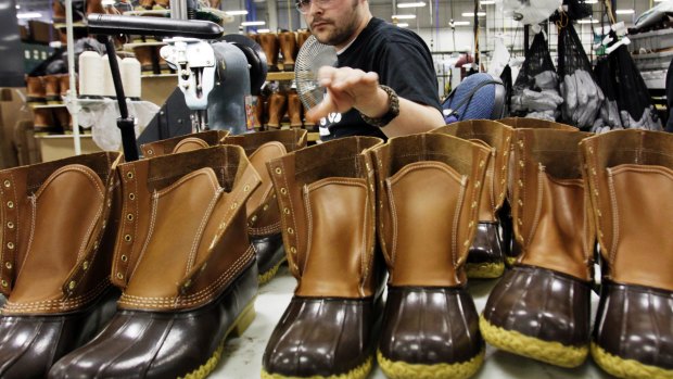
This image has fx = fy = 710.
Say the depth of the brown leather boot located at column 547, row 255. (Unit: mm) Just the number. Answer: 858
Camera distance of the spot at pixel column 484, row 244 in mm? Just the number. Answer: 1013
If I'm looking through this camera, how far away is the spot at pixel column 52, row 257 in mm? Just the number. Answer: 874
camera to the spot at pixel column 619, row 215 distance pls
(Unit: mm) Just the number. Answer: 827
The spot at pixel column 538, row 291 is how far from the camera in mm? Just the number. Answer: 807
